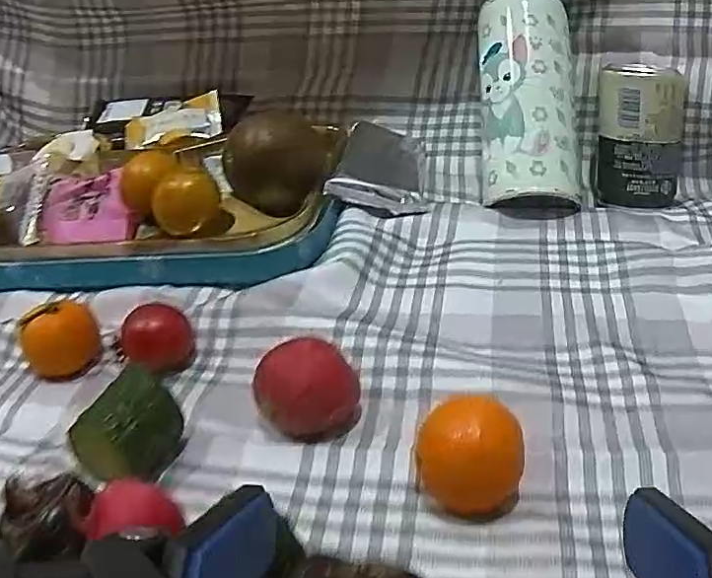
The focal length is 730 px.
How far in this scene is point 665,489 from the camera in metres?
0.251

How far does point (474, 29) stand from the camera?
1.737 ft

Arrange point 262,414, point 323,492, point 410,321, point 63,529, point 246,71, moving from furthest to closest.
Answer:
point 246,71 > point 410,321 > point 262,414 > point 323,492 > point 63,529

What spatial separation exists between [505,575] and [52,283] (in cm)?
32.1

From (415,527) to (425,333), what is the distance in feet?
0.392

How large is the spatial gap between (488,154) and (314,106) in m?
0.181

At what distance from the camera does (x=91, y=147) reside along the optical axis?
1.635ft

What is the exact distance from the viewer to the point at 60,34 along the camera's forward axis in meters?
0.576

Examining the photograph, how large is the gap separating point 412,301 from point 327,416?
0.111m

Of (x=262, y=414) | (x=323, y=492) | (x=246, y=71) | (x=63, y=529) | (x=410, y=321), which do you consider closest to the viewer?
(x=63, y=529)

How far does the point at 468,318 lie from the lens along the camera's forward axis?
364mm

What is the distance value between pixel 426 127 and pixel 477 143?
4.3cm

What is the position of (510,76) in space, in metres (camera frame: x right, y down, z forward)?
(0.098, -0.140, 0.461)

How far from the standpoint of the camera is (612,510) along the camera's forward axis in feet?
0.810

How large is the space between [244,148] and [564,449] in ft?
0.873

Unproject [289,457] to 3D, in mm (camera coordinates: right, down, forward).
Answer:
(-27, 67, 290)

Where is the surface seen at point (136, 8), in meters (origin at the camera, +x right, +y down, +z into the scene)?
(-0.181, -0.225, 0.548)

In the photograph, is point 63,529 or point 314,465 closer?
point 63,529

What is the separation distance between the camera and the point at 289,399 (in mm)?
287

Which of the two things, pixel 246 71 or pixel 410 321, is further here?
pixel 246 71

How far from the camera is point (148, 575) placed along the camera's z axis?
0.080 m

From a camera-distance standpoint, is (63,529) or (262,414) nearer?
(63,529)

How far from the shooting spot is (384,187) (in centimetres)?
46.0
